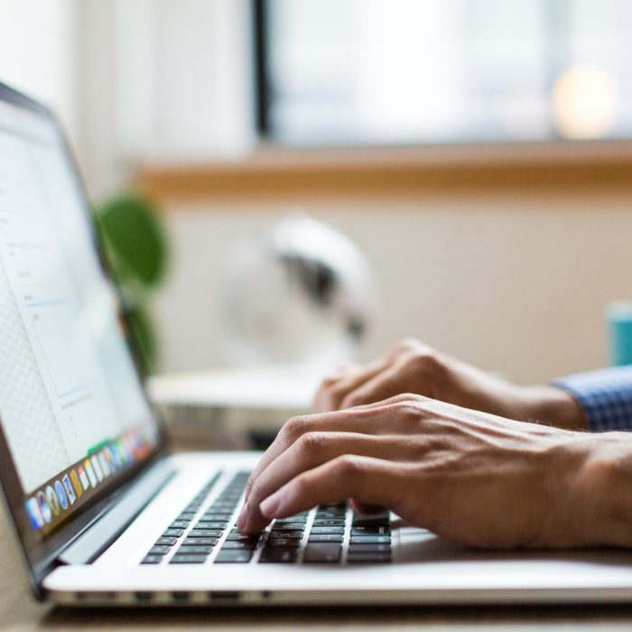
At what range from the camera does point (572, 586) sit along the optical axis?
343mm

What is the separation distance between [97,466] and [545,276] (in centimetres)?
116

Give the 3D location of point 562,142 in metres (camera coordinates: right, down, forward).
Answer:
(0.46, -0.32, 1.56)

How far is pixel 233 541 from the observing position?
42 centimetres

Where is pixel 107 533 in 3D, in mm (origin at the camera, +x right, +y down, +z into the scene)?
(-113, 118, 455)

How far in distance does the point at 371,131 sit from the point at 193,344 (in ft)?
1.92

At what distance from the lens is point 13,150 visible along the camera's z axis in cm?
56

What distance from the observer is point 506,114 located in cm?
178

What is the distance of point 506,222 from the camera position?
1.54 m

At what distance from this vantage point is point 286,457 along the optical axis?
42cm

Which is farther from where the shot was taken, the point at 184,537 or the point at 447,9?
the point at 447,9

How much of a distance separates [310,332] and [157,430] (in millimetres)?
418

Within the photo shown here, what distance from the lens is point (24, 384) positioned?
0.43 m

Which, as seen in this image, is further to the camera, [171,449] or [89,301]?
[171,449]

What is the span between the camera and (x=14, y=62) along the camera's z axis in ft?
4.33

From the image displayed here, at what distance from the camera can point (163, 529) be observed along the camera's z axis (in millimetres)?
462

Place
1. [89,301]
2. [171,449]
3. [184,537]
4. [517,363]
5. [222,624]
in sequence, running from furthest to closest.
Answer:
1. [517,363]
2. [171,449]
3. [89,301]
4. [184,537]
5. [222,624]

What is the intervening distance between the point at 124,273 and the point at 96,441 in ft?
2.07

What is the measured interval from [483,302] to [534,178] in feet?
0.81

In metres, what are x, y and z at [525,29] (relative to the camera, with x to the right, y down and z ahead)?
(0.44, -0.61, 1.78)

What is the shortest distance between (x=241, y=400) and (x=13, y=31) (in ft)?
2.70

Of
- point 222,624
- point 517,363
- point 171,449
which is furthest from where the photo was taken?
point 517,363

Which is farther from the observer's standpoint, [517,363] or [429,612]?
[517,363]
